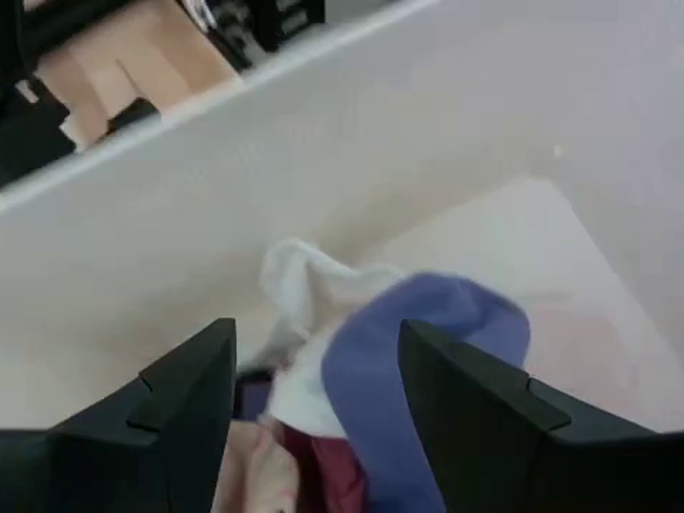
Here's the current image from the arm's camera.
Q: Can you confirm the jaws are lined up with the blue garment at (365,396) to within 0.03 meters?
A: nope
Q: If the end effector should aim straight at the pink garment at (257,475), what in-plane move is needed?
A: 0.020 meters left / 0.096 meters down
Q: how much further does the gripper need to advance to be level with the blue garment at (365,396)
A: 0.052 meters
